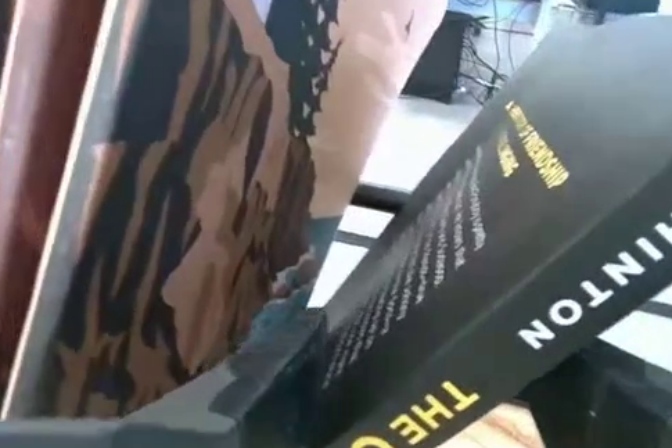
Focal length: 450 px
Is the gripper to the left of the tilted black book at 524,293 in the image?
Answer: Yep.
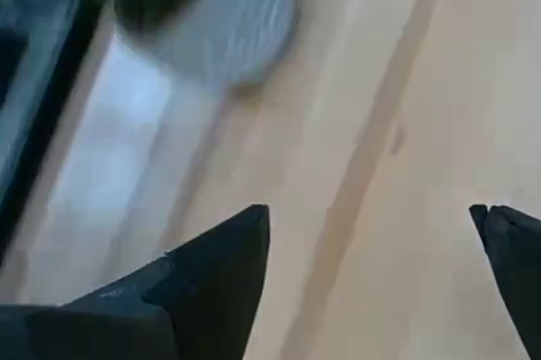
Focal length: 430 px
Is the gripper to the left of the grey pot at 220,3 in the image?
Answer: Nope.
